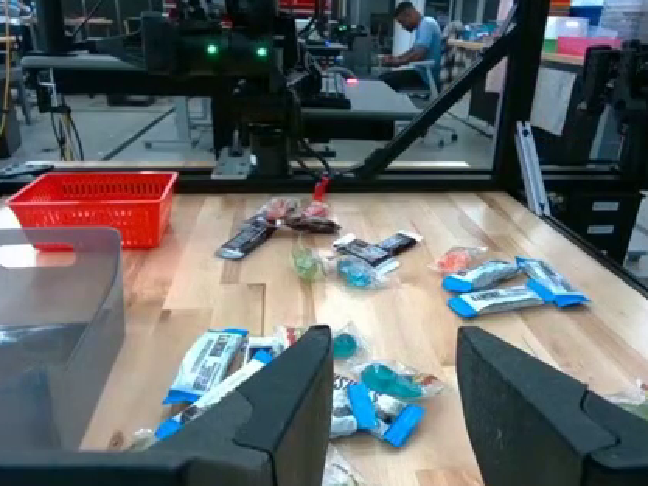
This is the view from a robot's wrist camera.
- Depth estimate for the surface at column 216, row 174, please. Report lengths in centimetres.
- approx. 73.8 cm
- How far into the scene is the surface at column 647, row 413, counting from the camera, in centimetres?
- approx. 30.6 cm
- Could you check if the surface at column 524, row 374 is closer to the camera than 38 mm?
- no
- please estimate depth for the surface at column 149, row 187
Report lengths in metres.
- approx. 0.619 m
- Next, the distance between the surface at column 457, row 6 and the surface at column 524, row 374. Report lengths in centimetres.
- approx. 468.0 cm
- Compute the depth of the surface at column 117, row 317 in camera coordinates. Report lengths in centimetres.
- approx. 37.6 cm
